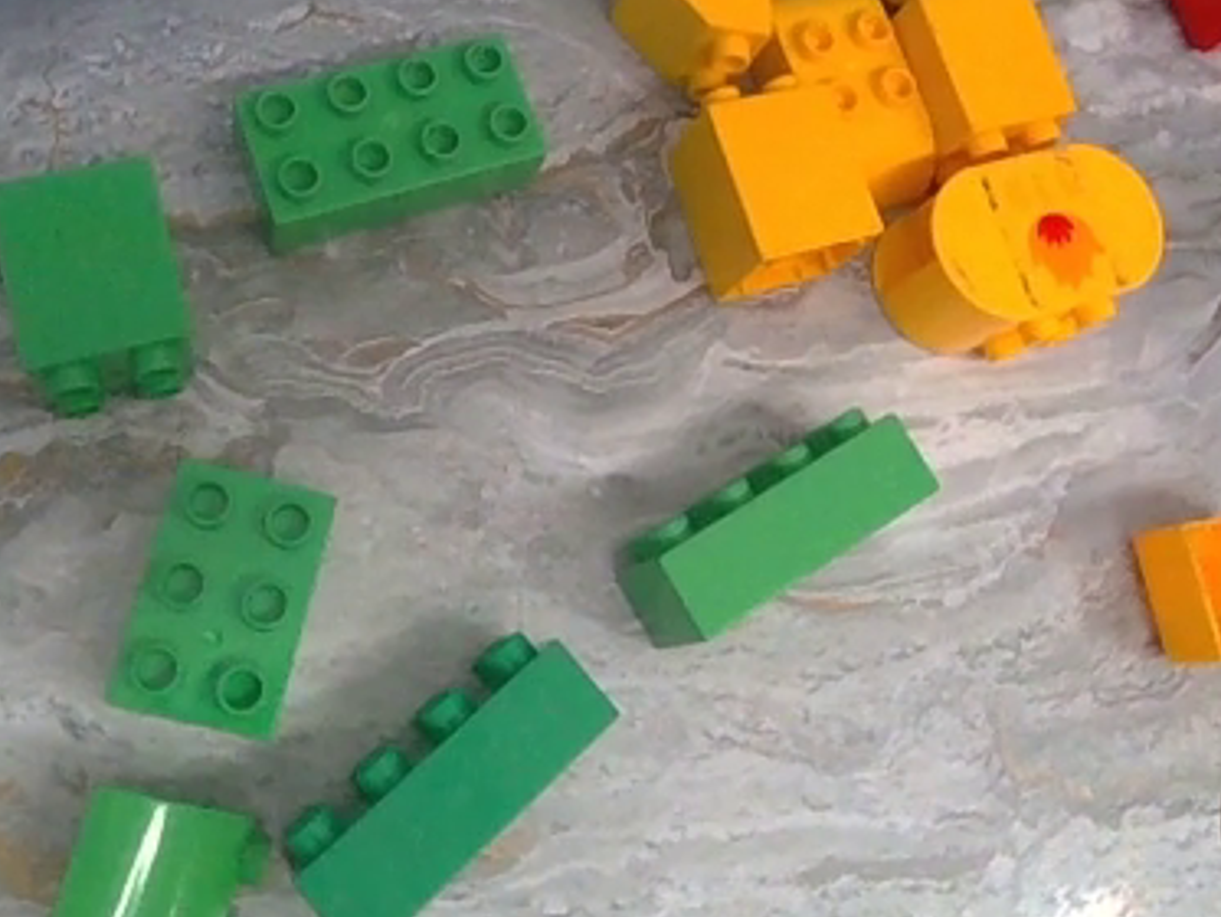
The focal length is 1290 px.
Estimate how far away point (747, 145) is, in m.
0.289
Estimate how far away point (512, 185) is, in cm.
30.1
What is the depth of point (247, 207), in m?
0.290
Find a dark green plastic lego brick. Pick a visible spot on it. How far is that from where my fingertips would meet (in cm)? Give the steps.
Where the fingertips would meet: pixel (577, 780), depth ≈ 9.3 cm
Dark green plastic lego brick: pixel (371, 866), depth ≈ 22.6 cm
Forward = object depth - fingertip depth = 22.6 - 9.3 = 13.3 cm
Right of the fingertips ≈ -3.4 cm
Down from the fingertips ≈ 6.5 cm
Straight-line distance = sqrt(forward^2 + right^2 + down^2) = sqrt(13.3^2 + (-3.4)^2 + 6.5^2) = 15.2 cm
